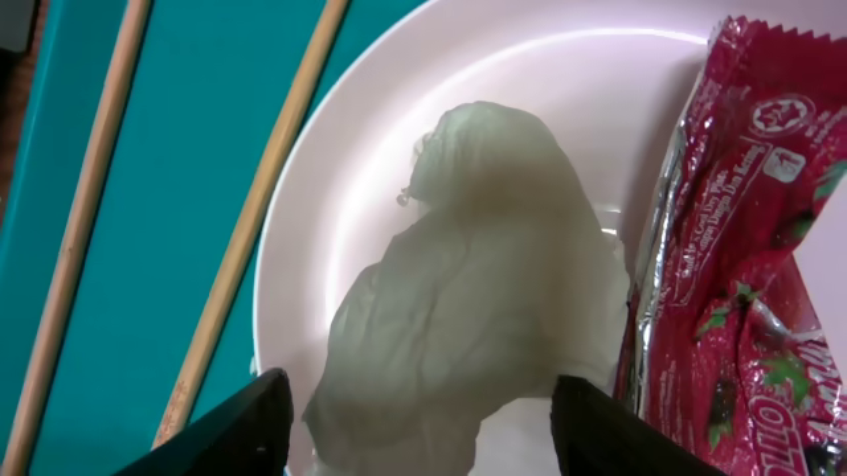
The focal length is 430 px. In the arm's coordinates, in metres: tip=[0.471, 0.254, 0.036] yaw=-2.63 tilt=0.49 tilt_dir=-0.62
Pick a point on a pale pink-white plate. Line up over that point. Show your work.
Pale pink-white plate: pixel (531, 79)
Spot straight below the gripper: (436, 368)
Error right in the image ≈ 0.024 m
Error up in the image ≈ 0.076 m
Image right, in the arm's axes = (cos(yaw), sin(yaw)) = (cos(-2.63), sin(-2.63)) = (-0.872, -0.490)
Image up, in the arm's axes = (-sin(yaw), cos(yaw)) = (0.490, -0.872)
Move = error right × image right + error up × image up = 0.024 × (-0.872, -0.490) + 0.076 × (0.490, -0.872) = (0.016, -0.078) m
Target = tip + move = (0.471, 0.254) + (0.016, -0.078) = (0.487, 0.176) m
Length of the move = √(0.016² + (-0.078)²) = 0.080 m
Lined up already (within 0.02 m)? 0.080 ≥ 0.02, so no
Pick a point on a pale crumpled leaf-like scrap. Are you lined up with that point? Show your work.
Pale crumpled leaf-like scrap: pixel (462, 277)
Spot straight below the gripper: (436, 368)
Error right in the image ≈ 0.007 m
Error up in the image ≈ 0.024 m
Image right, in the arm's axes = (cos(yaw), sin(yaw)) = (cos(-2.63), sin(-2.63)) = (-0.872, -0.490)
Image up, in the arm's axes = (-sin(yaw), cos(yaw)) = (0.490, -0.872)
Move = error right × image right + error up × image up = 0.007 × (-0.872, -0.490) + 0.024 × (0.490, -0.872) = (0.006, -0.024) m
Target = tip + move = (0.471, 0.254) + (0.006, -0.024) = (0.477, 0.230) m
Length of the move = √(0.006² + (-0.024)²) = 0.025 m
Lined up (within 0.02 m)? 0.025 ≥ 0.02, so no
